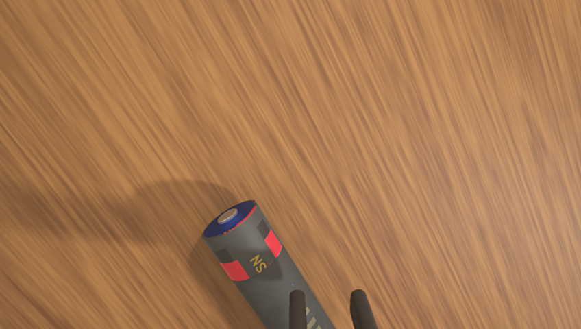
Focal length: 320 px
Query: Report fingertip-to-battery located at [260, 266] range.
Result: 0.023 metres
Query: Estimate how much forward motion is left before the fingertips draw even with pixel [426, 205].
[1] 0.012 metres [2] 0.044 metres [3] 0.086 metres [4] 0.023 metres
Result: 2
Query: From the tips of the fingers, how far forward along the approach axis is pixel [338, 126]?
[1] 0.066 metres [2] 0.038 metres [3] 0.022 metres [4] 0.113 metres
Result: 2
Query: What move do the gripper fingers need, in their own frame, to reach pixel [267, 184]?
[1] 0.020 metres left, 0.026 metres up, 0.031 metres forward [2] 0.020 metres left, 0.026 metres down, 0.031 metres forward
Result: 1
